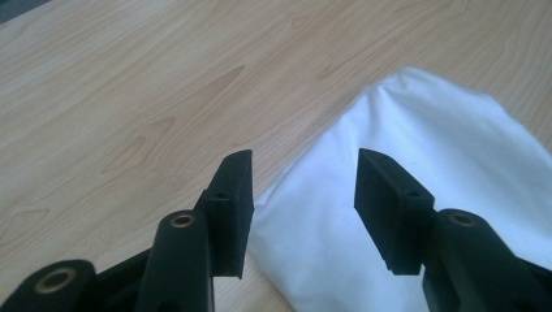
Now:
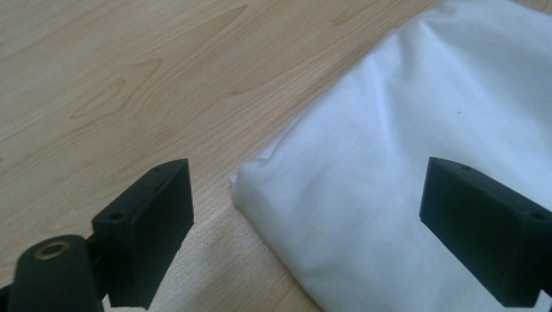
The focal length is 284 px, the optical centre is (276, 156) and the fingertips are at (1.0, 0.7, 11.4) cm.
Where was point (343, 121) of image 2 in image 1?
[324, 170]
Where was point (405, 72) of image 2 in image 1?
[372, 129]
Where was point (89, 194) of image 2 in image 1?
[119, 237]
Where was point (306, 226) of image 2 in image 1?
[294, 260]
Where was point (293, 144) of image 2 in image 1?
[285, 190]
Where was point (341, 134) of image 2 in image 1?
[323, 181]
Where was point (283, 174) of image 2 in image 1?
[276, 218]
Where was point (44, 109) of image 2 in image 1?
[80, 166]
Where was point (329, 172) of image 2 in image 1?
[313, 215]
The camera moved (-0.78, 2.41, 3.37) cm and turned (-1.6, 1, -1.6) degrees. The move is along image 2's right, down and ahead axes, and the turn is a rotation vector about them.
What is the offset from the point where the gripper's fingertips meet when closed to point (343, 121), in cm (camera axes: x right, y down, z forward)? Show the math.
In image 1: (324, 170)
Lens distortion: small
With the camera's turn undone = (324, 170) rotated by (1.6, -1, 1.6) degrees = (319, 163)
Disparity in y = 163 - 121 = 42 px
Pixels from centre = 163 - 156 = 7 px
Depth = (focal length × move down - pixels from centre × move ahead) / disparity = (284 × 2.41 - 7 × 3.37) / 42 = (684.44 - 23.59) / 42 = 660.85 / 42 = 15.7 cm
Right of the camera = (x - centre x) × depth / focal length = (343 - 276) × 15.7 / 284 = 3.7 cm
Down from the camera = (y - centre y) × depth / focal length = (121 - 156) × 15.7 / 284 = -1.9 cm
Offset = (right, down, depth) - fingertips = (3.7, -1.9, 15.7) - (1.0, 0.7, 11.4) = (2.7, -2.6, 4.3) cm
Would the fingertips close on that exact spot? no
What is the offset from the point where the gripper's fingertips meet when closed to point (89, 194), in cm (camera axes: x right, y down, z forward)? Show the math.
In image 1: (119, 237)
Lens distortion: small
With the camera's turn undone = (119, 237) rotated by (1.6, -1, 1.6) degrees = (112, 225)
Disparity in y = 225 - 194 = 31 px
Pixels from centre = 225 - 156 = 69 px
Depth = (focal length × move down - pixels from centre × move ahead) / disparity = (284 × 2.41 - 69 × 3.37) / 31 = (684.44 - 232.53) / 31 = 451.91 / 31 = 14.6 cm
Right of the camera ≈ -9.8 cm
Down from the camera ≈ 2.0 cm
Offset = (right, down, depth) - fingertips = (-9.8, 2.0, 14.6) - (1.0, 0.7, 11.4) = (-10.8, 1.3, 3.2) cm
Would the fingertips close on that exact spot? no
